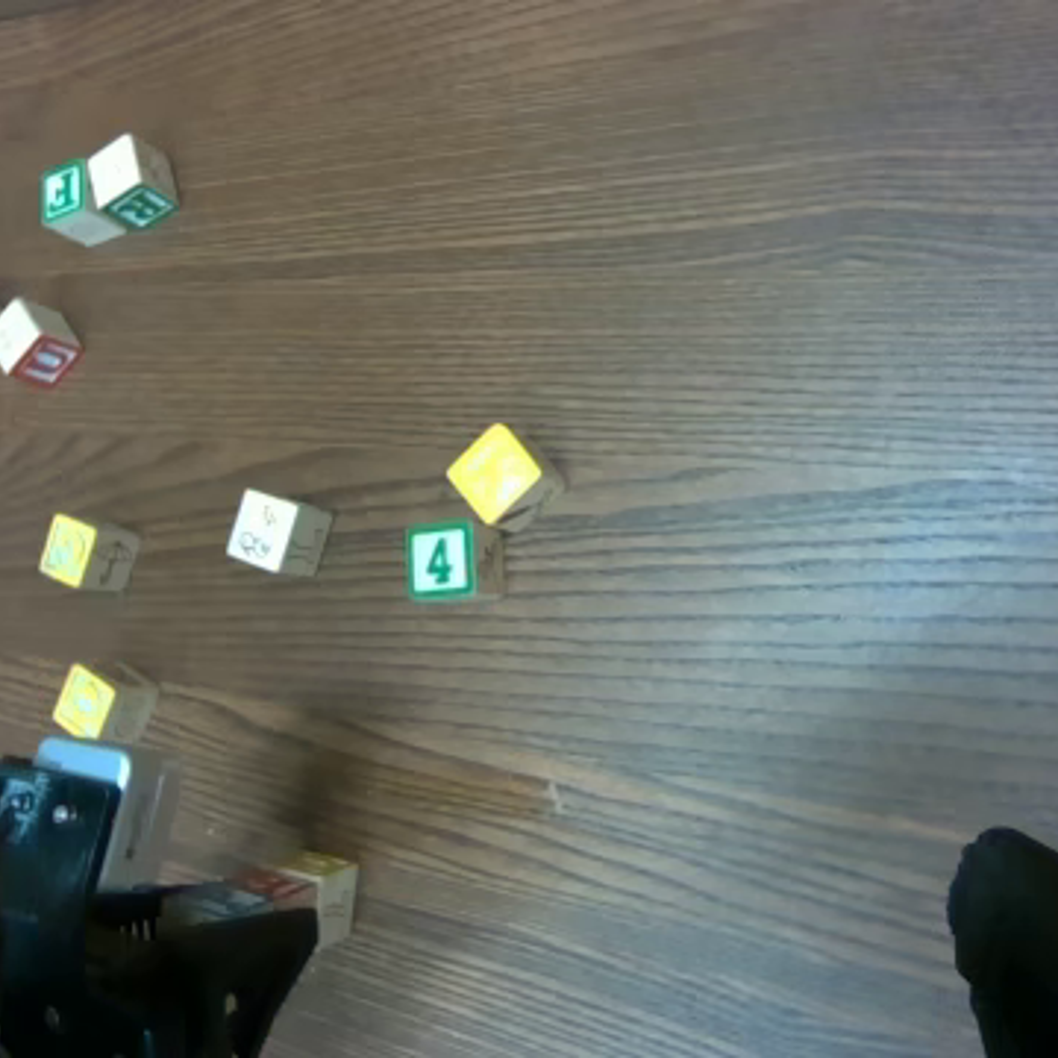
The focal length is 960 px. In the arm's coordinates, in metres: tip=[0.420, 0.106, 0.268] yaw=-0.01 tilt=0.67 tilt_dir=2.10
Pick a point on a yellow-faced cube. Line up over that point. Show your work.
Yellow-faced cube: pixel (504, 480)
Spot straight below the gripper: (785, 715)
Gap right in the picture ≈ -0.099 m
Gap up in the picture ≈ 0.088 m
Picture right, in the arm's axes = (cos(yaw), sin(yaw)) = (cos(-0.01), sin(-0.01)) = (1.000, -0.010)
Picture up, in the arm's axes = (-sin(yaw), cos(yaw)) = (0.010, 1.000)
Move = gap right × picture right + gap up × picture up = -0.099 × (1.000, -0.010) + 0.088 × (0.010, 1.000) = (-0.098, 0.089) m
Target = tip + move = (0.420, 0.106) + (-0.098, 0.089) = (0.322, 0.195) m
Length of the move = √((-0.098)² + 0.089²) = 0.132 m
Lined up to begin with (within 0.02 m)? 0.132 ≥ 0.02, so no
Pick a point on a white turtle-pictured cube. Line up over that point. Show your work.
White turtle-pictured cube: pixel (277, 542)
Spot straight below the gripper: (785, 715)
Gap right in the picture ≈ -0.206 m
Gap up in the picture ≈ 0.068 m
Picture right, in the arm's axes = (cos(yaw), sin(yaw)) = (cos(-0.01), sin(-0.01)) = (1.000, -0.010)
Picture up, in the arm's axes = (-sin(yaw), cos(yaw)) = (0.010, 1.000)
Move = gap right × picture right + gap up × picture up = -0.206 × (1.000, -0.010) + 0.068 × (0.010, 1.000) = (-0.205, 0.070) m
Target = tip + move = (0.420, 0.106) + (-0.205, 0.070) = (0.215, 0.176) m
Length of the move = √((-0.205)² + 0.070²) = 0.217 m
Lined up to begin with (within 0.02 m)? 0.217 ≥ 0.02, so no
